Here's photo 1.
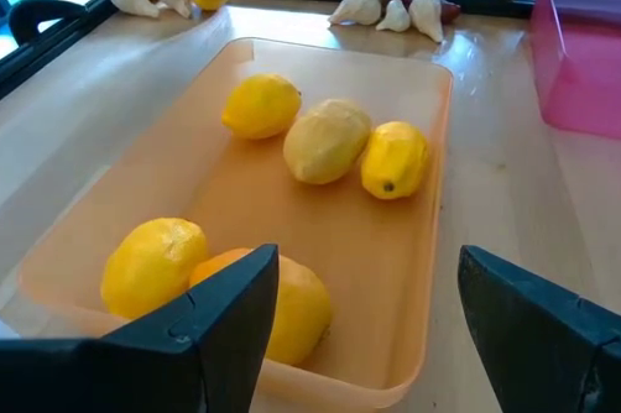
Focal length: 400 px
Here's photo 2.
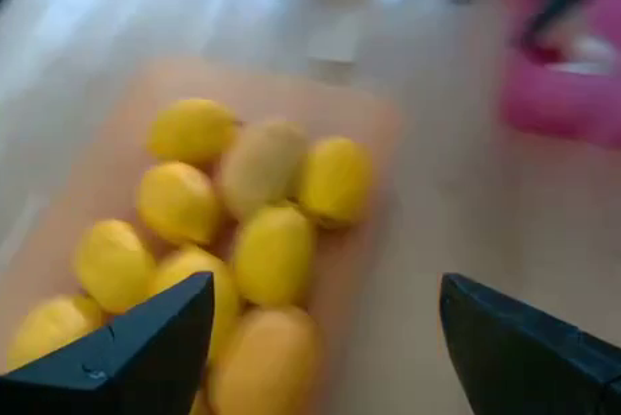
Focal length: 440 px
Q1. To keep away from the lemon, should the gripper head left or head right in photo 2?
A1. right

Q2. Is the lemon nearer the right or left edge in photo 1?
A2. left

